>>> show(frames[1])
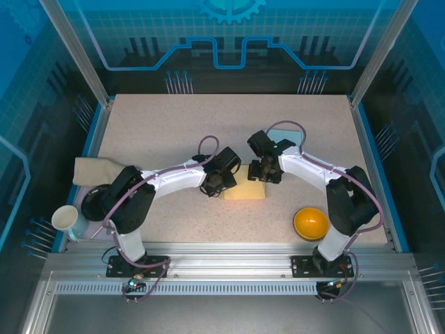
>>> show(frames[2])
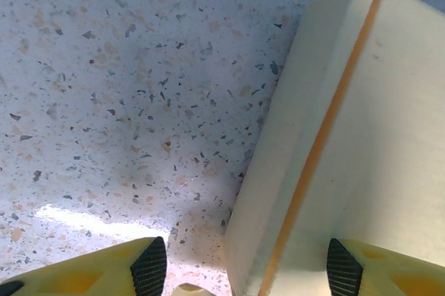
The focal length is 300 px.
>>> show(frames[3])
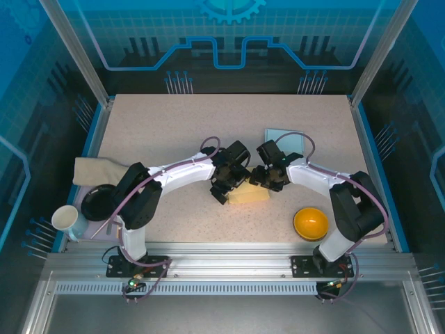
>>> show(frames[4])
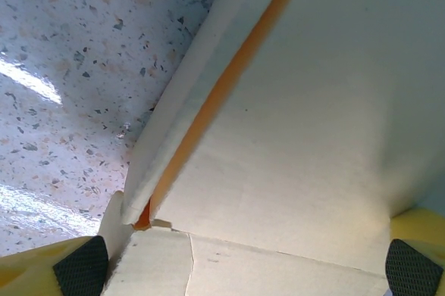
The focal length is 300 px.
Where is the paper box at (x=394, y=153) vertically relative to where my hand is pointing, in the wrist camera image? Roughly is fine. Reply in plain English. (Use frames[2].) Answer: 3 centimeters up.
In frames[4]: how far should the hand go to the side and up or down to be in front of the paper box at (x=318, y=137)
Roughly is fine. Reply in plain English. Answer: Approximately 2 centimeters right and 3 centimeters up.
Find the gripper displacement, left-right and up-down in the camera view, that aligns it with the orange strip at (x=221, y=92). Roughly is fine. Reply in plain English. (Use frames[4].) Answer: Move 1 centimeter left and 5 centimeters up to align with the orange strip at (x=221, y=92).
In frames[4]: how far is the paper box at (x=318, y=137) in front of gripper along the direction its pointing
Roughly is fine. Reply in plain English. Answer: About 2 centimeters along the axis.
